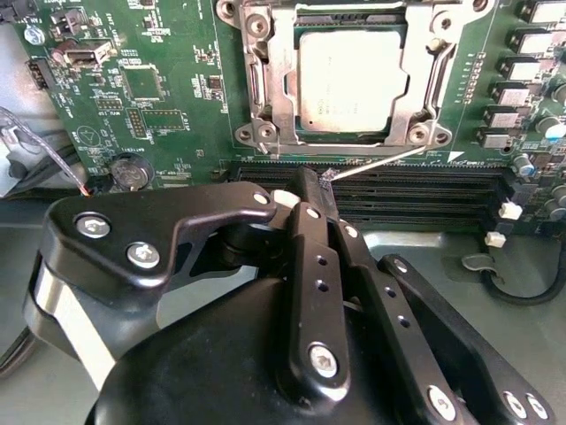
(1) Where in the image do you see the silver-topped cpu, and how far from the camera (in inches)?
Solution: (353, 78), 5.6 in
(2) Where in the image can you see any silvery cpu cover?
Solution: (280, 83)
(3) please estimate depth for the green motherboard at (158, 107)
[inches] Use a full sentence.
Solution: Seen from the camera, the green motherboard at (158, 107) lies at a depth of 6.6 in.
